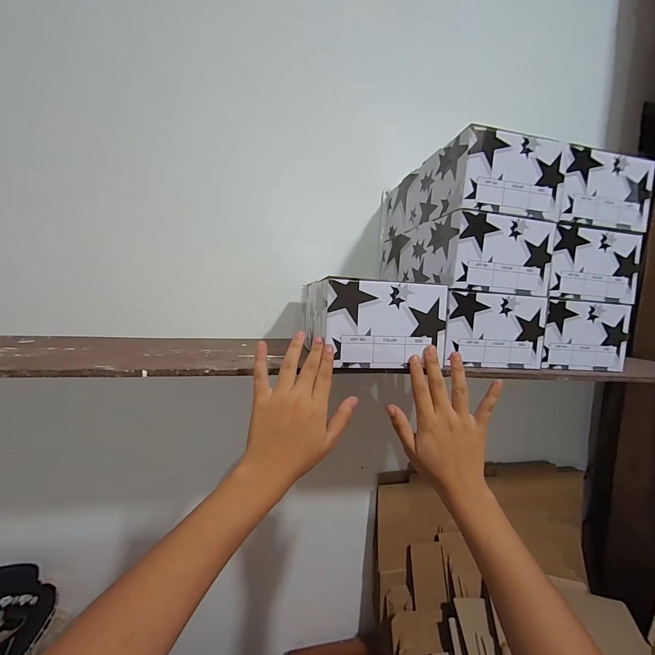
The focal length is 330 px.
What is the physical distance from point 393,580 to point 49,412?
857 mm

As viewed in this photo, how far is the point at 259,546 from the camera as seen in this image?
2.394 ft

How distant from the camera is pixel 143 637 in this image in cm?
21.6

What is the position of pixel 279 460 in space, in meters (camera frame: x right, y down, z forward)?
(-0.042, 0.118, 0.294)

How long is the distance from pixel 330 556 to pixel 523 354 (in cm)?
64.5

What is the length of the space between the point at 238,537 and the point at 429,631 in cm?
67.1

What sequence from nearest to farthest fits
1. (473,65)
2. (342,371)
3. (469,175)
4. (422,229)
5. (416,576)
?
(342,371) < (469,175) < (422,229) < (416,576) < (473,65)

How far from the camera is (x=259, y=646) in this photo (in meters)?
0.751

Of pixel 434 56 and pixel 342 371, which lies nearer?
pixel 342 371

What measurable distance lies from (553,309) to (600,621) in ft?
2.158

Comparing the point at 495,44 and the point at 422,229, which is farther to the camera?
the point at 495,44

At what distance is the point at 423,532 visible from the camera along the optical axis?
0.734 meters

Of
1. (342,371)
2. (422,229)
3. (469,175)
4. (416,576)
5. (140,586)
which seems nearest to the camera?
(140,586)

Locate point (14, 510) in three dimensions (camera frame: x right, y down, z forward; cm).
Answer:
(-67.8, 39.5, 71.8)

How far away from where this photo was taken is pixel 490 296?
0.446 metres

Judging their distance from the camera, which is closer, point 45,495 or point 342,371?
point 342,371

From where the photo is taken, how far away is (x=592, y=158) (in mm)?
456

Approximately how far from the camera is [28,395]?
2.371 feet

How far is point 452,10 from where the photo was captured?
768mm

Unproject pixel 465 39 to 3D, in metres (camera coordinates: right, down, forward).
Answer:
(0.329, -0.685, 0.791)

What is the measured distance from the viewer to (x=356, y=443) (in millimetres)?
751

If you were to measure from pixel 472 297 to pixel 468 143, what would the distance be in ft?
0.638

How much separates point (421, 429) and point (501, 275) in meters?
0.235
